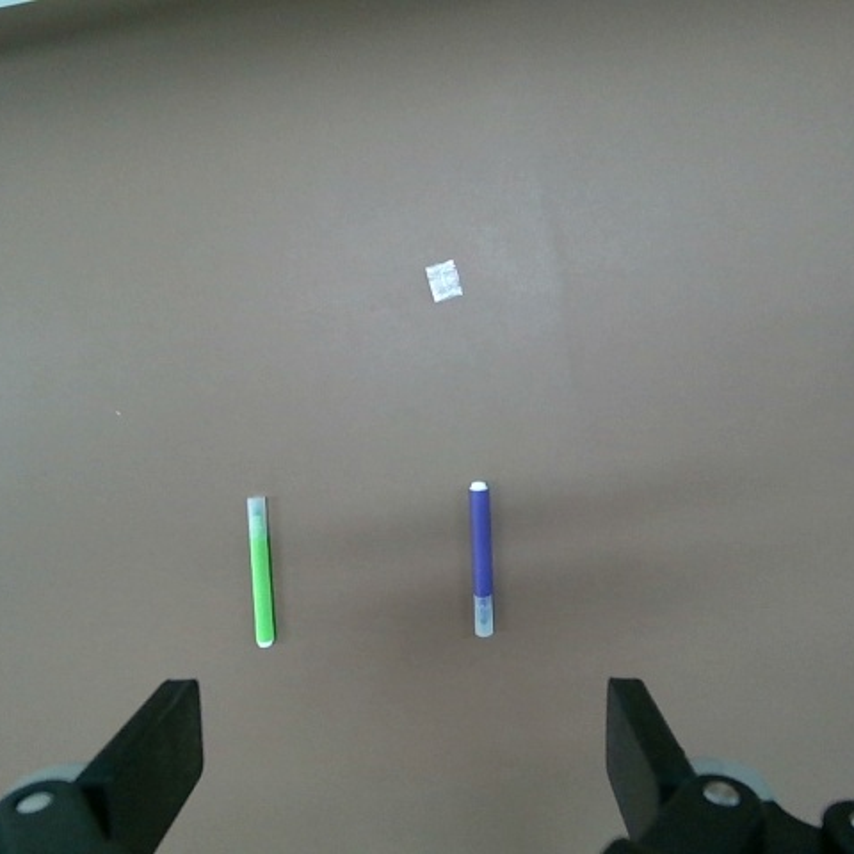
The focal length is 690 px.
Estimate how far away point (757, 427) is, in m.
0.559
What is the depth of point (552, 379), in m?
0.567
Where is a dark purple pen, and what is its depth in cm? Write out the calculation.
Location: (479, 563)
Endpoints: (479, 482), (484, 637)
Span in the image = √((484 - 479)² + (637 - 482)²) = 155 px
Physical span ≈ 13.4 cm
Depth = focal length · physical span / span in the image = 690 · 13.4 / 155 = 59.7 cm
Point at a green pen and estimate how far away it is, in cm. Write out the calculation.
Location: (264, 570)
Endpoints: (256, 496), (266, 647)
Span in the image = √((266 - 256)² + (647 - 496)²) = 151 px
Physical span ≈ 13.4 cm
Depth = focal length · physical span / span in the image = 690 · 13.4 / 151 = 61.2 cm
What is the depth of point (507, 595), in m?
0.587
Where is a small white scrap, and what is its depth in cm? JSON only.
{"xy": [443, 280], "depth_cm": 56.5}
